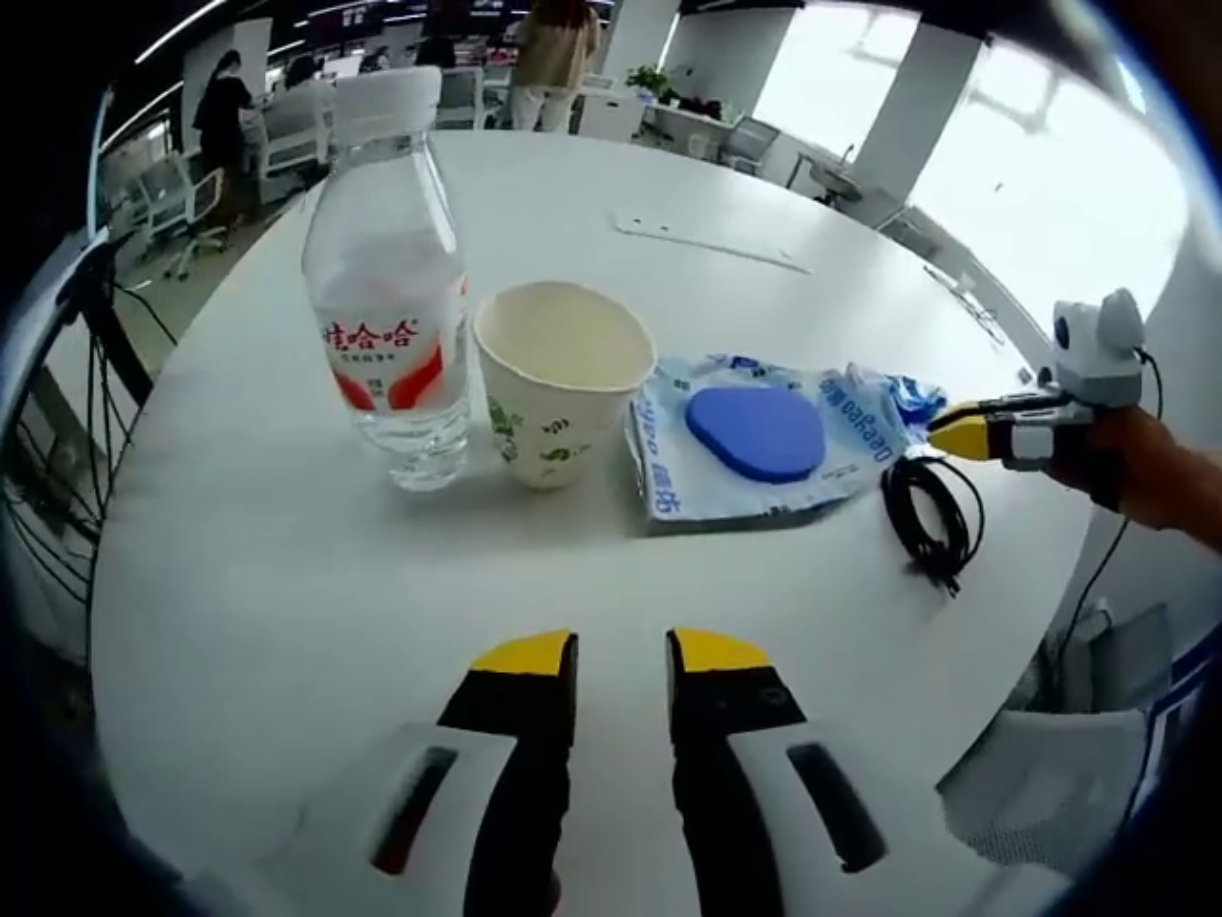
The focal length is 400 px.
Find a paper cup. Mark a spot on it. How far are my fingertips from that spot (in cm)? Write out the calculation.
Where the fingertips would meet: pixel (614, 612), depth ≈ 12.4 cm
Paper cup: pixel (566, 354), depth ≈ 18.3 cm
Ahead = object depth − fingertip depth = 18.3 − 12.4 = 5.9 cm
Right of the fingertips ≈ -2.4 cm
Down from the fingertips ≈ -9.8 cm
Total distance = √(ahead² + right² + down²) = √(5.9² + (-2.4)² + (-9.8)²) = 11.7 cm
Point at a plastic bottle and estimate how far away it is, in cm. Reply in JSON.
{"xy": [379, 258], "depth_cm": 8.7}
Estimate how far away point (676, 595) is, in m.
0.184
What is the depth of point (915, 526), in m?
0.234
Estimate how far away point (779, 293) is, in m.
0.407
